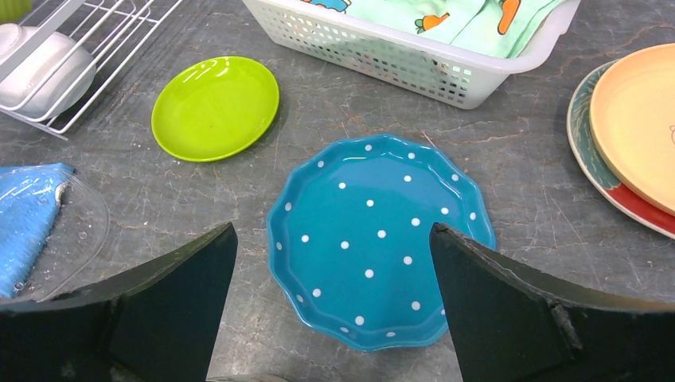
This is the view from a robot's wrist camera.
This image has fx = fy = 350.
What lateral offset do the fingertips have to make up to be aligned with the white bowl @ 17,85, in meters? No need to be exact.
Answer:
0.34 meters left.
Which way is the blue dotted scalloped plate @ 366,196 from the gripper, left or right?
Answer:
Right.
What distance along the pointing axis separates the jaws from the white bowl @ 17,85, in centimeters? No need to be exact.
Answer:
23 centimeters.
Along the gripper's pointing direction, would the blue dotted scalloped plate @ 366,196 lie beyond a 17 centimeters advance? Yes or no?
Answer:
No.
